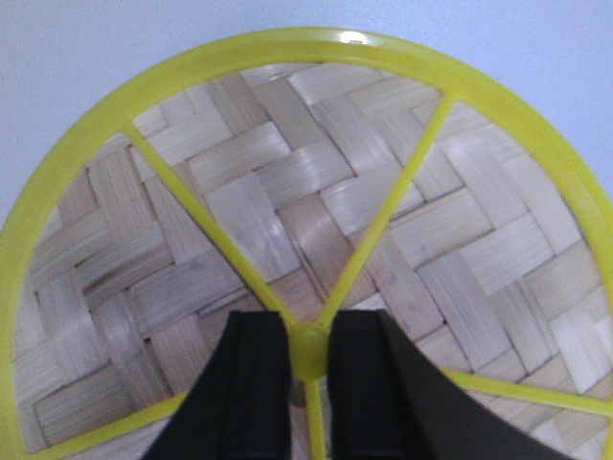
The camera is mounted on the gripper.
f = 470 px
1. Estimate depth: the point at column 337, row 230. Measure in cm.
15.0 centimetres
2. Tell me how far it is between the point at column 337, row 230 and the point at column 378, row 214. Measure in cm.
1.5 centimetres
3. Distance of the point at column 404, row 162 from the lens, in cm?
16.1 centimetres
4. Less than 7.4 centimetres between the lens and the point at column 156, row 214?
No
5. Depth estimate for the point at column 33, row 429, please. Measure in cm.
14.2 centimetres
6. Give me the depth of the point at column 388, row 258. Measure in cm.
14.9 centimetres
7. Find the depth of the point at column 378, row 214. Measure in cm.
15.3 centimetres
